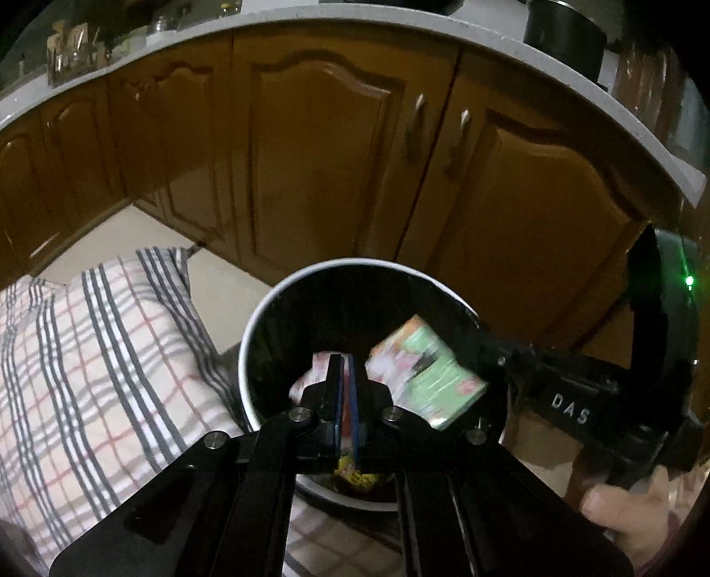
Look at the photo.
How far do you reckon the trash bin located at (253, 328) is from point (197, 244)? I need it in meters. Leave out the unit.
0.935
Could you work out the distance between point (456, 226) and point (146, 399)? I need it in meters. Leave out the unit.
0.485
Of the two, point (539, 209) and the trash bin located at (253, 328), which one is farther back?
point (539, 209)
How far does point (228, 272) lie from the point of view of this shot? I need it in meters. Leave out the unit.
0.893
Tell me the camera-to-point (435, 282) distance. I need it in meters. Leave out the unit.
0.240
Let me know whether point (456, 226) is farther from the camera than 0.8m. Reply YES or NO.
NO
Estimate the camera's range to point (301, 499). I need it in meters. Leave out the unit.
0.119
